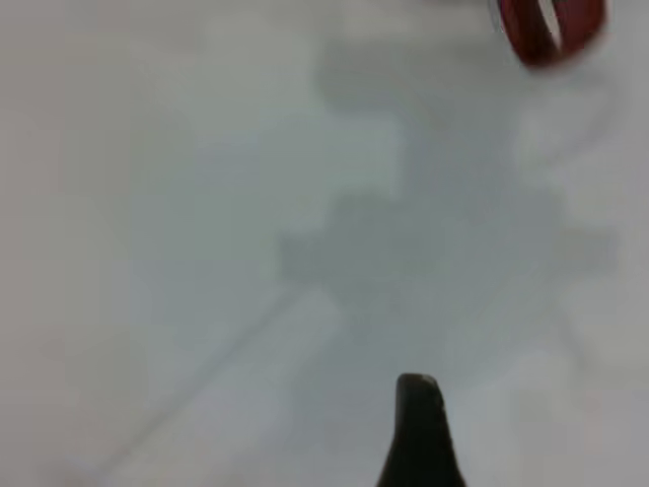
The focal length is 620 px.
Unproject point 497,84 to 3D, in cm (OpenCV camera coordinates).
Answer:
(8.1, -7.5, 28.3)

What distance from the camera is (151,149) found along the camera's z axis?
0.280m

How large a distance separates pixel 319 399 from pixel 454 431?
0.073 meters

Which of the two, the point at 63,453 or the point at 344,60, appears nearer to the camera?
the point at 344,60

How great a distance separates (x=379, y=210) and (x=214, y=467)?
6.19 inches

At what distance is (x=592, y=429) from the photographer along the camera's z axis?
328 millimetres

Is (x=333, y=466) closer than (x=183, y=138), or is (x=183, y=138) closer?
(x=183, y=138)

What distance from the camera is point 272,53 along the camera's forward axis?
0.274m

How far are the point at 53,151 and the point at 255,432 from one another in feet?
0.547

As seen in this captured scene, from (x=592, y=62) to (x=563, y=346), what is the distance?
0.454 ft

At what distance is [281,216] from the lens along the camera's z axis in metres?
0.291

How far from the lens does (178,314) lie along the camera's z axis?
299 millimetres

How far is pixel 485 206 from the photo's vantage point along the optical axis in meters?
0.296

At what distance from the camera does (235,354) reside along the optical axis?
30.6 cm

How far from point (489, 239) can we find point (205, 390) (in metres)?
0.159

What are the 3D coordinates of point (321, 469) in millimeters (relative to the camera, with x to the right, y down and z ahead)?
(2, 115, 324)

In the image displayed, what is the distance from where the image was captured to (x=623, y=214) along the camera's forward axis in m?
0.301

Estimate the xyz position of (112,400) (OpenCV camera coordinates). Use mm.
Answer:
(-102, 75, 308)

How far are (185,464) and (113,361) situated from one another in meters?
0.066

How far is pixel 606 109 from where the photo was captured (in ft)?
0.948

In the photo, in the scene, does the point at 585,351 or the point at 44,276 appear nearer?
the point at 44,276
